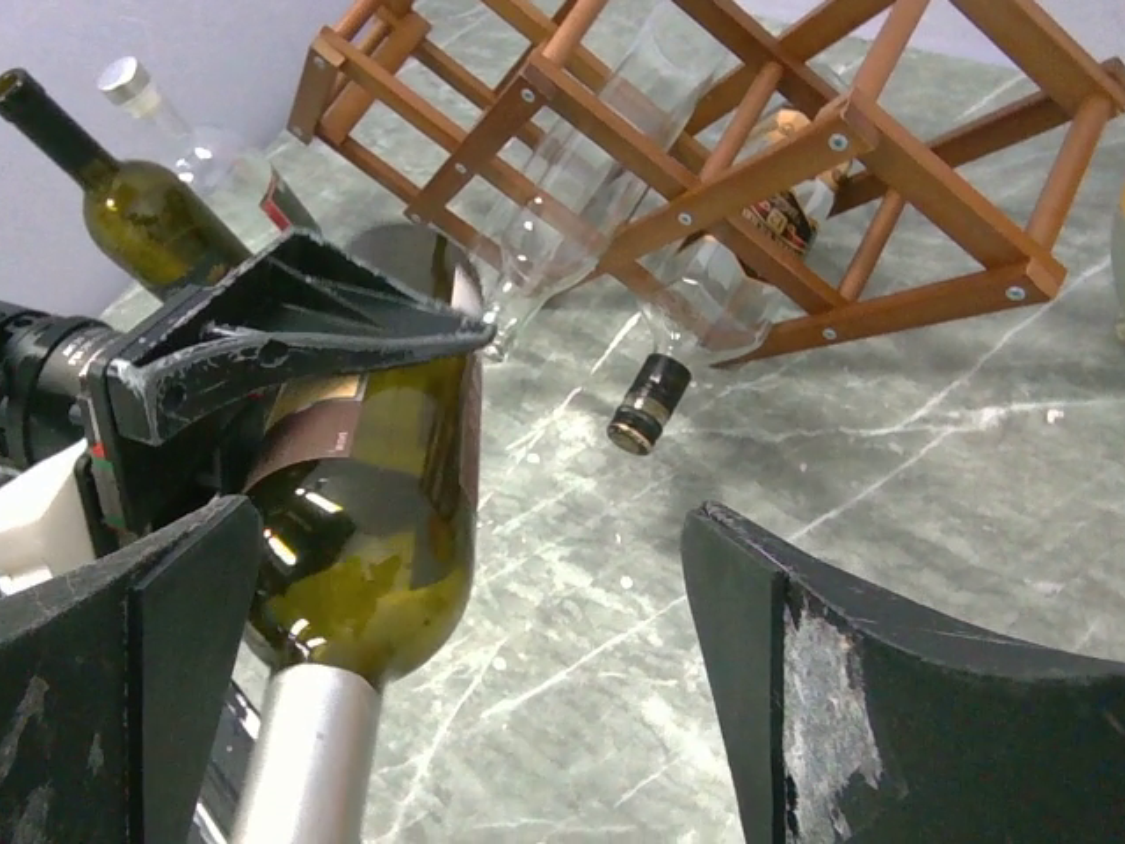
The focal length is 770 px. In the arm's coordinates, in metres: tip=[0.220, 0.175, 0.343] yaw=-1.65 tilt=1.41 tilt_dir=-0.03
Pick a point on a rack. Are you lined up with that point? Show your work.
Rack: pixel (923, 183)
Where the gripper would land if lowered straight down: (682, 743)
Offset right in the image ≈ 0.143 m
Offset up in the image ≈ 0.179 m
Image right, in the arm's axes = (cos(yaw), sin(yaw)) = (cos(-1.65), sin(-1.65)) = (-0.079, -0.997)
Image up, in the arm's axes = (-sin(yaw), cos(yaw)) = (0.997, -0.079)
Move = offset right × image right + offset up × image up = 0.143 × (-0.079, -0.997) + 0.179 × (0.997, -0.079) = (0.167, -0.157) m
Goal = tip + move = (0.220, 0.175) + (0.167, -0.157) = (0.387, 0.018) m
Distance to move = √(0.167² + (-0.157)²) = 0.229 m
Lined up (within 0.02 m)? 0.229 ≥ 0.02, so no
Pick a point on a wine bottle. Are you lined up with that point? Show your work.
Wine bottle: pixel (364, 466)
Where the gripper would land if lowered straight down: (682, 743)
Offset right in the image ≈ -0.048 m
Offset up in the image ≈ 0.037 m
Image right, in the arm's axes = (cos(yaw), sin(yaw)) = (cos(-1.65), sin(-1.65)) = (-0.079, -0.997)
Image up, in the arm's axes = (-sin(yaw), cos(yaw)) = (0.997, -0.079)
Move = offset right × image right + offset up × image up = -0.048 × (-0.079, -0.997) + 0.037 × (0.997, -0.079) = (0.041, 0.045) m
Goal = tip + move = (0.220, 0.175) + (0.041, 0.045) = (0.261, 0.220) m
Distance to move = √(0.041² + 0.045²) = 0.061 m
Lined up (within 0.02 m)? 0.061 ≥ 0.02, so no
